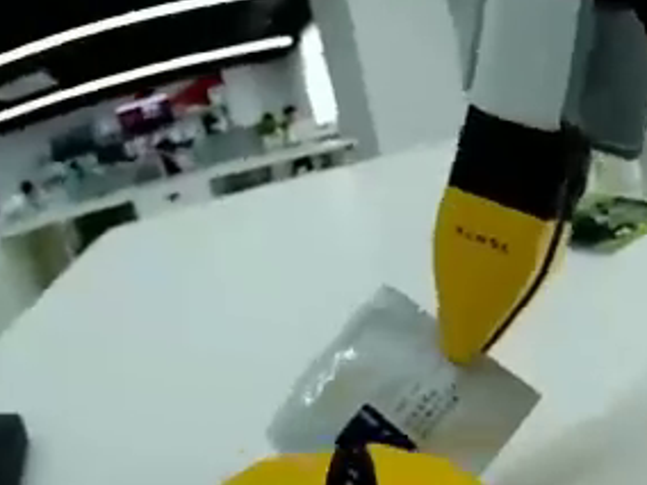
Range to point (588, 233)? ~30.0 centimetres
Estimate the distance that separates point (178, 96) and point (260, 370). ~511.9 centimetres
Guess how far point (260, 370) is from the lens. ~23.3 centimetres
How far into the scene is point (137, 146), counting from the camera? ~476.3 centimetres
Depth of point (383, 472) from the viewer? ~9.1 centimetres
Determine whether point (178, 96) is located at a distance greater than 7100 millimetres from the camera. no
